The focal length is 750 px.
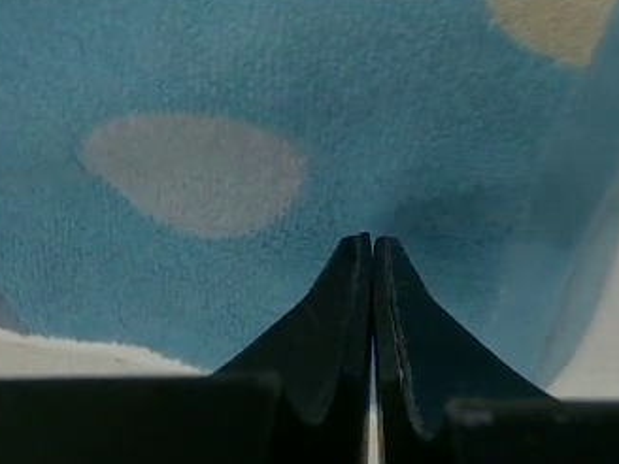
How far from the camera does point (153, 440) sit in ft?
0.111

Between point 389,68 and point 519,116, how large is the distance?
2.7 cm

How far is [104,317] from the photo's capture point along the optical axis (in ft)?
0.661

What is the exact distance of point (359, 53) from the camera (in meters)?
0.143

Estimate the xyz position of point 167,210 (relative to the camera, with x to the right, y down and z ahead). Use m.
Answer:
(-0.033, -0.005, 0.179)

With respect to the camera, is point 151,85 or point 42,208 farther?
point 42,208

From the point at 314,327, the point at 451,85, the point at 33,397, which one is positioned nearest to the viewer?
the point at 33,397

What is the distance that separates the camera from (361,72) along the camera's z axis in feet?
0.477

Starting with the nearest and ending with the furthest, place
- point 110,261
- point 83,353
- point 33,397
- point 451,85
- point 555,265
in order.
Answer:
point 33,397
point 451,85
point 555,265
point 110,261
point 83,353

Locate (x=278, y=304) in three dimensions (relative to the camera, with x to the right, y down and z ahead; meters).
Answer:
(-0.007, 0.017, 0.184)

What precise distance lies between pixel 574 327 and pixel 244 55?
4.05 inches

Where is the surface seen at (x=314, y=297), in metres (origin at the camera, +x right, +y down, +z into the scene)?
(0.001, 0.009, 0.110)

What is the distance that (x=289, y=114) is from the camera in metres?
0.155

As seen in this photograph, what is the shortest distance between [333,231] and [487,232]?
35mm

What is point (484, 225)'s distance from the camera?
6.32 inches

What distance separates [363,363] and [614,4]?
8.1 cm

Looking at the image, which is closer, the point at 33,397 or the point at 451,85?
the point at 33,397

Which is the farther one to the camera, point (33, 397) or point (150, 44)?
point (150, 44)

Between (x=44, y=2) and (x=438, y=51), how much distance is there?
0.265 ft

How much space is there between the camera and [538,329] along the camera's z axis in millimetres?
177

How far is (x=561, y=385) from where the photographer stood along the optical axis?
0.192 meters

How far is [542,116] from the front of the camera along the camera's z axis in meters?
0.140

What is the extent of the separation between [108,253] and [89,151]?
0.093 feet
